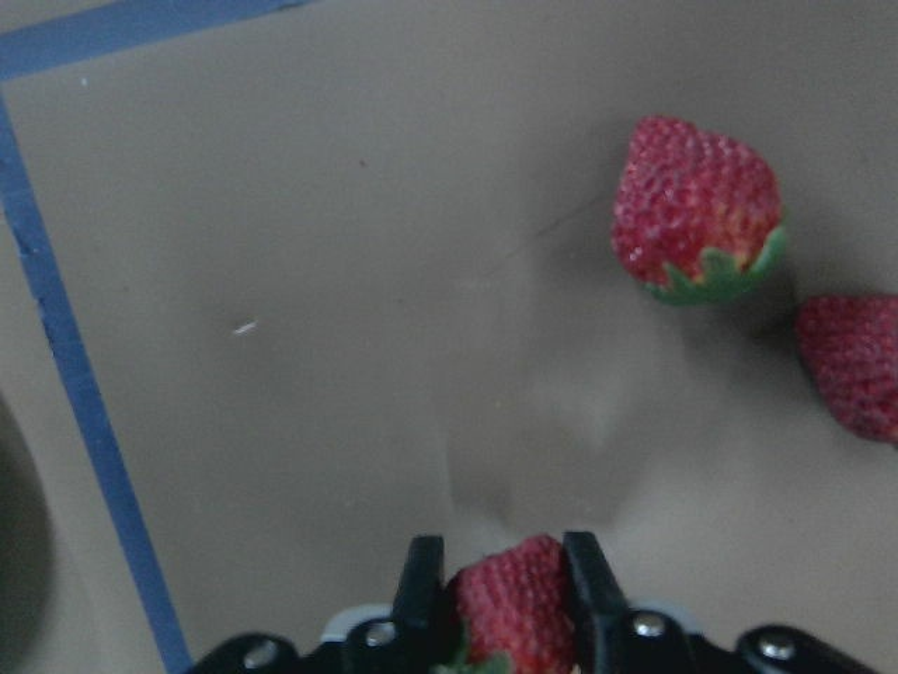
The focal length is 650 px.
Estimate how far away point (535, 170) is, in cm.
14.3
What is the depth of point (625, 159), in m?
0.140
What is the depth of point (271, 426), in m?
0.170
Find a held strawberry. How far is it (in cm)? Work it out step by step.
Position in the image: (518, 629)
Endpoints: (455, 604), (564, 604)
Size in pixels = 564 − 455 = 109 px
Physical size ≈ 2.3 cm
Distance from the camera = focal length × physical size / size in pixels = 650 × 2.3 / 109 = 13.7 cm
